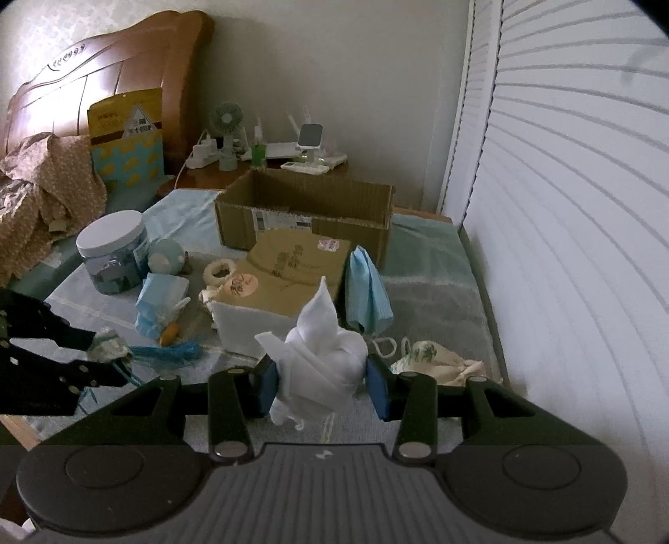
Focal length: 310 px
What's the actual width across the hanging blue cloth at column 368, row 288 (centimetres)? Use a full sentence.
To grasp the hanging blue cloth at column 368, row 288, the gripper must open about 4 centimeters.
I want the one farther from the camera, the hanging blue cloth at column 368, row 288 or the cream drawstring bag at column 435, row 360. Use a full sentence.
Depth comparison of the hanging blue cloth at column 368, row 288 and the cream drawstring bag at column 435, row 360: the farther is the hanging blue cloth.
